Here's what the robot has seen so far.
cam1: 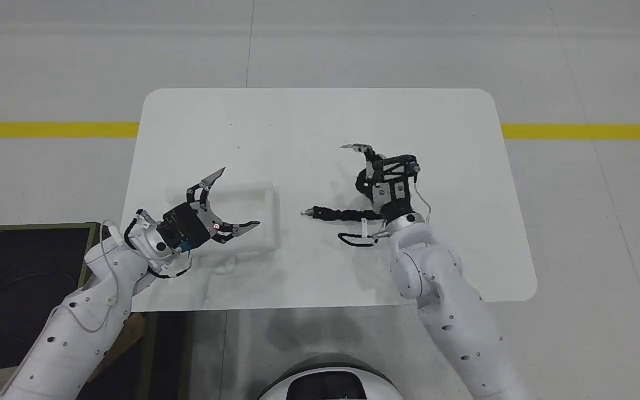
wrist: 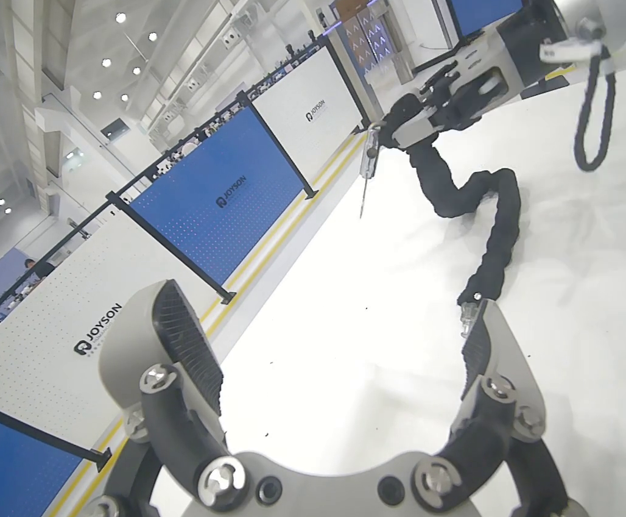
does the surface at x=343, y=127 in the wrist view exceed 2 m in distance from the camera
yep
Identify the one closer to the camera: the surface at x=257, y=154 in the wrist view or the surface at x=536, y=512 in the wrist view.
the surface at x=536, y=512 in the wrist view
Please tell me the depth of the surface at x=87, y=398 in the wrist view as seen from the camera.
2.0 m
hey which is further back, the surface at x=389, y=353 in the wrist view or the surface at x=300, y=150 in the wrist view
the surface at x=300, y=150 in the wrist view
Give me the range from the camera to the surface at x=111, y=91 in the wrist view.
5.6 m
